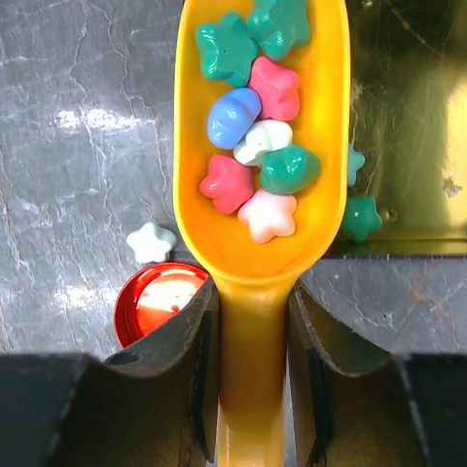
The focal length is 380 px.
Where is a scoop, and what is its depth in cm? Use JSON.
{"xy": [255, 276], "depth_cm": 12.5}
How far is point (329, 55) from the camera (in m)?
0.135
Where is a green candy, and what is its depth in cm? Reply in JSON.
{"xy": [289, 169], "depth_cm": 14.0}
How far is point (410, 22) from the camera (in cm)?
19.4
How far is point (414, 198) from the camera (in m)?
0.203
